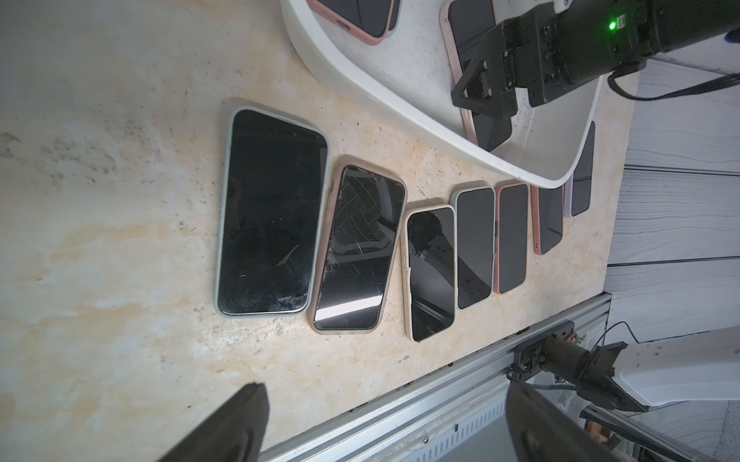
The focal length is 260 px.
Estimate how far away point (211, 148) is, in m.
0.18
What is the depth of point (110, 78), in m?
0.15
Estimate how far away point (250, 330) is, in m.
0.22
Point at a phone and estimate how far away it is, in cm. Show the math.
Location: (271, 207)
Edges: (259, 314), (280, 116)
Span in pixels = sqrt((280 - 259)^2 + (314 - 116)^2) = 199 px
Physical span: about 15.0 cm
Distance = focal length * physical span / span in pixels = 260 * 15.0 / 199 = 19.6 cm
